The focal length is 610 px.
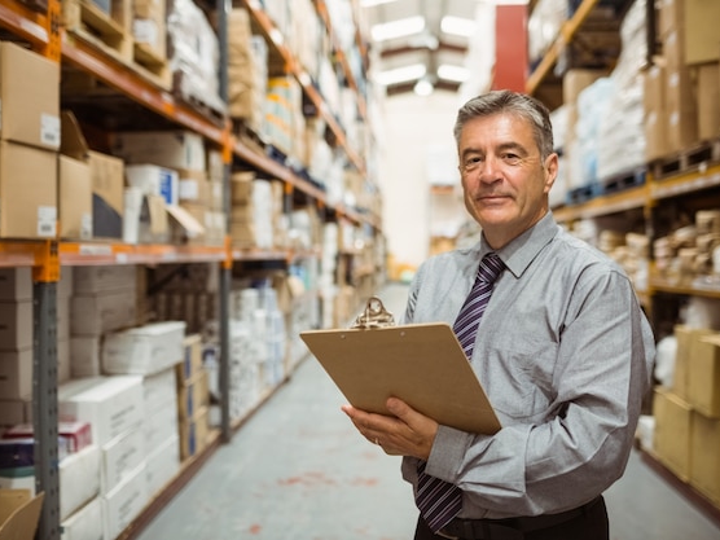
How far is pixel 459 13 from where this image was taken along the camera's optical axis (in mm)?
15620

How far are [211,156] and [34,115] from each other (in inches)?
75.1

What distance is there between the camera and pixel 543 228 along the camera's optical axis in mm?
1389

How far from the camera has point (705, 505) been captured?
2859 millimetres

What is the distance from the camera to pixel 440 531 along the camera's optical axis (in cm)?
136

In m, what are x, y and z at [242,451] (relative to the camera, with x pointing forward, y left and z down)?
(3.78, 0.73, 1.13)

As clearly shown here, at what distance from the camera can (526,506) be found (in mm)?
1179

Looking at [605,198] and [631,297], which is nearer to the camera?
[631,297]

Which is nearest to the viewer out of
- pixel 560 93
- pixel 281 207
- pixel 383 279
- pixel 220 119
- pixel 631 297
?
pixel 631 297

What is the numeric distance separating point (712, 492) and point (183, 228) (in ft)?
9.42

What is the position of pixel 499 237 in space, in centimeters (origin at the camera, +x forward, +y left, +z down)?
(142, -33, -8)

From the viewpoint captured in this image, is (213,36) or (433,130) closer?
(213,36)

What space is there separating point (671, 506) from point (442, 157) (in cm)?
1422

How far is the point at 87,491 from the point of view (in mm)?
2248

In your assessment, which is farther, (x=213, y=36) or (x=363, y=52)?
(x=363, y=52)

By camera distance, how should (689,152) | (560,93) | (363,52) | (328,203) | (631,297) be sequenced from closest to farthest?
(631,297)
(689,152)
(560,93)
(328,203)
(363,52)

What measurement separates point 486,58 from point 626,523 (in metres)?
6.37

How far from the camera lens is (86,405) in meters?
2.33

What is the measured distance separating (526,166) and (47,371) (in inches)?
64.7

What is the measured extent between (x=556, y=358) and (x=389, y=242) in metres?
17.4

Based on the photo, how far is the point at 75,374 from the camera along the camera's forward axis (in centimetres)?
283

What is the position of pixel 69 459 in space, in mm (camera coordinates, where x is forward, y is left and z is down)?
(2129, 1024, 666)

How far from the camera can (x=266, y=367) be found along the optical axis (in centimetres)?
508
